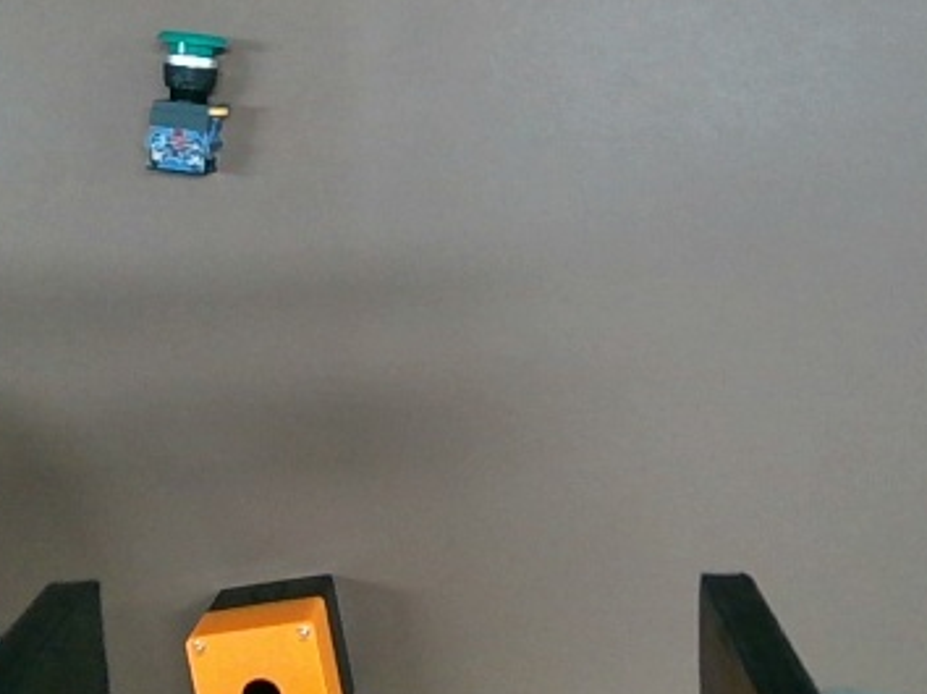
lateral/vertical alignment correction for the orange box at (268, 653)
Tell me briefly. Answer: You'd go 9.6 centimetres left and 21.7 centimetres down.
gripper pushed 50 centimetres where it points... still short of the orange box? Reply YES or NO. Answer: NO.
